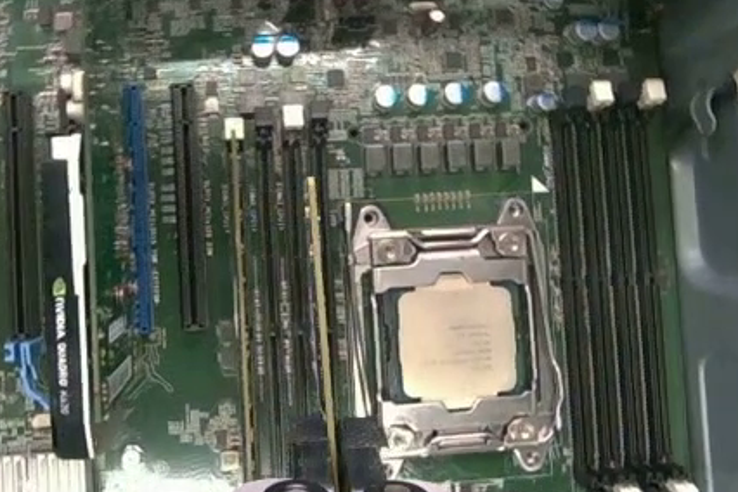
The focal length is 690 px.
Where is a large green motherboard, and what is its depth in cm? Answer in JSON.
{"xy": [217, 101], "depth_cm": 26.0}
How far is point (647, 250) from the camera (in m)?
0.262
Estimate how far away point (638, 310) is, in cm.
26.3
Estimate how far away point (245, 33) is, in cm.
26.3
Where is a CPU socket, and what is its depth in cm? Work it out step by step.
Position in the image: (456, 369)
Endpoints: (450, 228), (459, 453)
Apparent size = √((459 − 450)² + (453 − 228)²) = 225 px
Actual size ≈ 8.3 cm
Distance from the camera = focal length × actual size / apparent size = 690 × 8.3 / 225 = 25.5 cm
